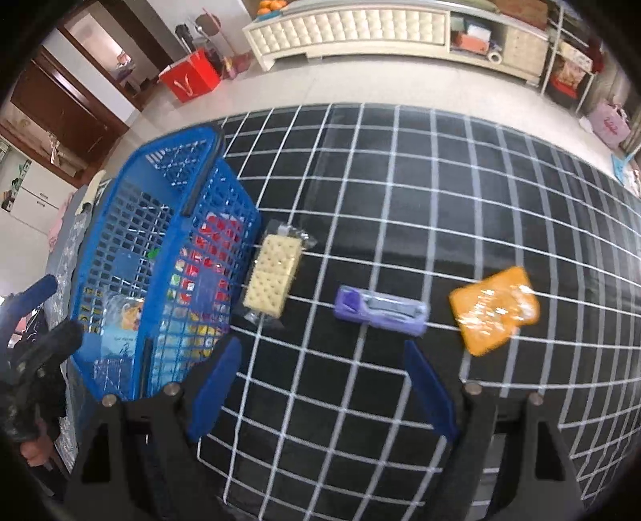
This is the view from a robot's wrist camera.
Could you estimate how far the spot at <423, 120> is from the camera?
23 centimeters
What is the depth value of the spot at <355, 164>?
24 centimeters
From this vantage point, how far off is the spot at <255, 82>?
112 centimeters
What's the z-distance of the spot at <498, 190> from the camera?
19 centimeters
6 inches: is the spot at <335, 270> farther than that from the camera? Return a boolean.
true
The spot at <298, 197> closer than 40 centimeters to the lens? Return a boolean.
true
